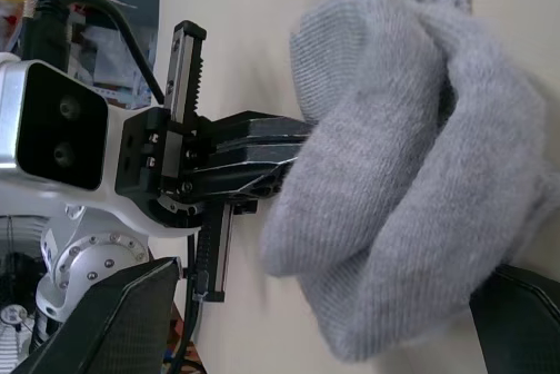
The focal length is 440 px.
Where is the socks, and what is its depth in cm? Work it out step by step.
Location: (411, 173)
Edges: (262, 246), (522, 71)
Size in the image = √((522 - 262)² + (246 - 71)²) = 313 px
Real size ≈ 5.9 cm
Depth = focal length · real size / size in the image = 440 · 5.9 / 313 = 8.3 cm
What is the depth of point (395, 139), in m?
0.077
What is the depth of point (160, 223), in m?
0.200
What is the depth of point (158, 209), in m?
0.191
